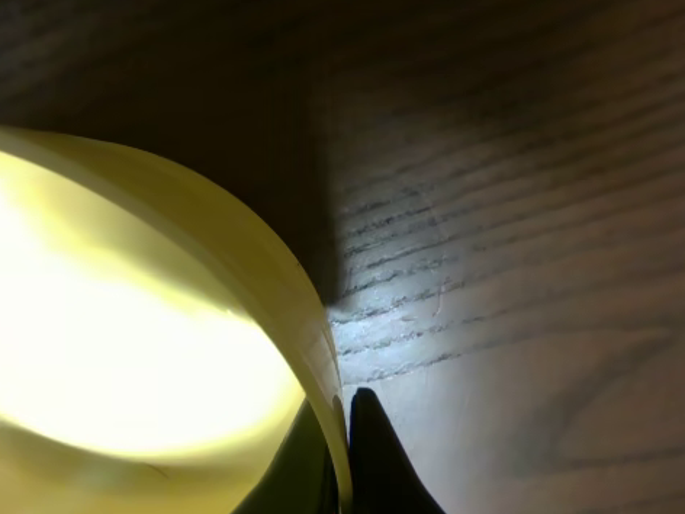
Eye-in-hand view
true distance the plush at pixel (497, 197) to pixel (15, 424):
Not visible
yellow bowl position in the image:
(99, 331)
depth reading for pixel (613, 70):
0.091 m
